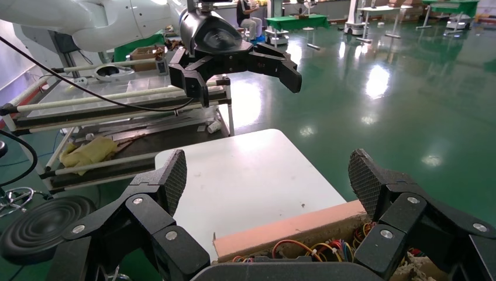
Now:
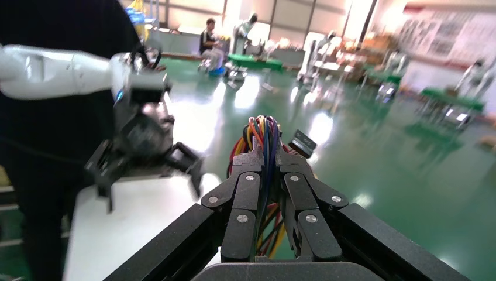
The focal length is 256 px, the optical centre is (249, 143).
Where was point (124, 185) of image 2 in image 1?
[190, 147]
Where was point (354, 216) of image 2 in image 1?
on the gripper
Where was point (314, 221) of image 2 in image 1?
on the gripper
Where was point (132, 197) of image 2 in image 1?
[201, 157]
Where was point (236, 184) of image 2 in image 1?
on the gripper
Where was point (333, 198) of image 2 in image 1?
on the gripper
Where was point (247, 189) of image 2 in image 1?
on the gripper
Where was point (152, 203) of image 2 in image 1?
[221, 160]
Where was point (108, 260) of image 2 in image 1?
[191, 212]
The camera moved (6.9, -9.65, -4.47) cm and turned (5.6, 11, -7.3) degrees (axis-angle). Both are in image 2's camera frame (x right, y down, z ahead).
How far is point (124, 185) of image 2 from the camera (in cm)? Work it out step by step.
In image 1: (190, 147)
Lens distortion: small
Corrected for the turn = (190, 147) rotated by (-5.6, -11, 7.3) degrees = (133, 162)
Parallax in y = 162 − 185 = -23 px
Pixels from centre = 162 − 143 = 19 px
Depth = (focal length × move down − pixels from centre × move ahead) / parallax = (256 × (-9.65) − 19 × (-4.47)) / (-23) = (-2470.4 − (-84.93)) / (-23) = -2385.47 / (-23) = 103.7 cm
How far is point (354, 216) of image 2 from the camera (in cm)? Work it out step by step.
In image 1: it moves with the camera, so can't triangulate
Estimated depth ≈ 9.1 cm
